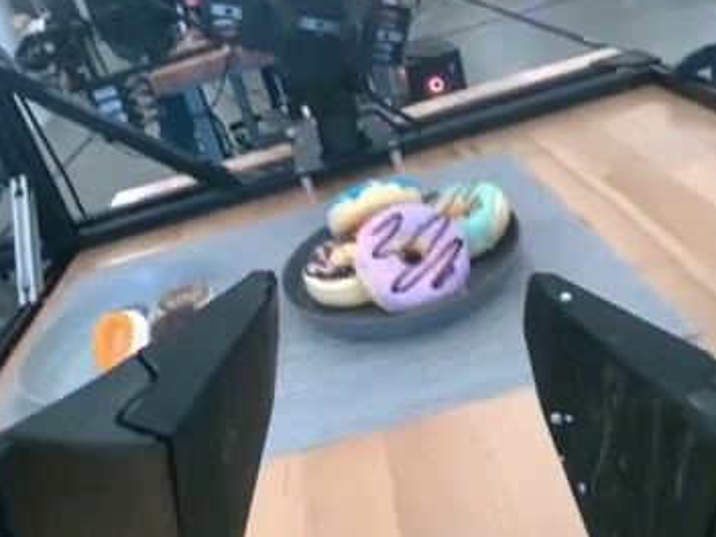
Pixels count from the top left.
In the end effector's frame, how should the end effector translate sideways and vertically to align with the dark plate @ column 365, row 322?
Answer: 0.6 cm to the right, 18.2 cm down.
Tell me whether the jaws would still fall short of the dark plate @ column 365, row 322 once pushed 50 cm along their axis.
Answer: No.
